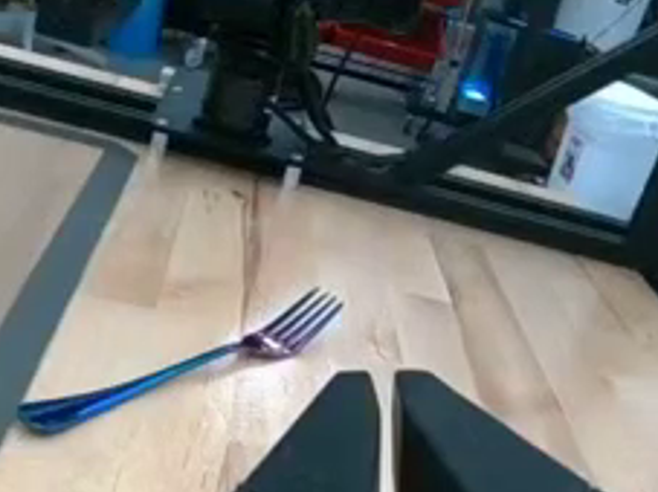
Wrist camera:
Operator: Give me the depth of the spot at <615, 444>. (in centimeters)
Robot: 50.2 cm
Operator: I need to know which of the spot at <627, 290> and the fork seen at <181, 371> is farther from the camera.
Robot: the spot at <627, 290>
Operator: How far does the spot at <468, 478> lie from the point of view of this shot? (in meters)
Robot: 0.077 m
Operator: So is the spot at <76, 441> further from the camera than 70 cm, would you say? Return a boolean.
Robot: false
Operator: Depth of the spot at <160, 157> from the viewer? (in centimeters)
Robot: 71.5 cm
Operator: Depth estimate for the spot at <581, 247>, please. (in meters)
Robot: 0.803 m
